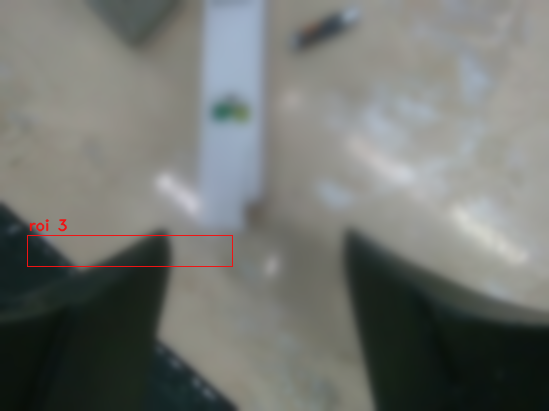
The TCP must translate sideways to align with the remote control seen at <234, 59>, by 13mm to the left.
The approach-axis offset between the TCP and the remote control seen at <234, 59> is 109mm.
